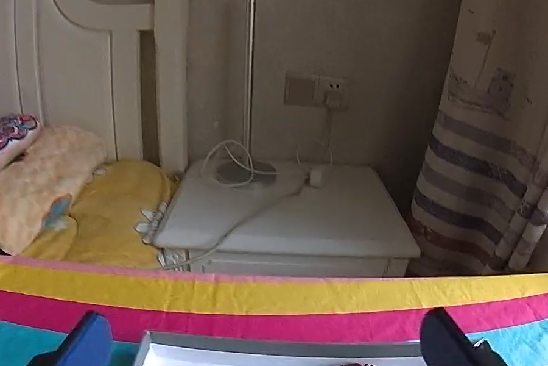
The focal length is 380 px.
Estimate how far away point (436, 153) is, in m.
0.748
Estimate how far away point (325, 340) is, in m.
0.322
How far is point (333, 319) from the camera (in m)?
0.345
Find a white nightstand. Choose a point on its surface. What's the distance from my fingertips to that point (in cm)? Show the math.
Where the fingertips would meet: pixel (264, 306), depth ≈ 13.1 cm
White nightstand: pixel (343, 227), depth ≈ 76.7 cm
Forward = object depth - fingertip depth = 76.7 - 13.1 = 63.6 cm
Right of the fingertips ≈ 16.2 cm
Down from the fingertips ≈ 0.4 cm
Total distance = sqrt(forward^2 + right^2 + down^2) = sqrt(63.6^2 + 16.2^2 + 0.4^2) = 65.6 cm
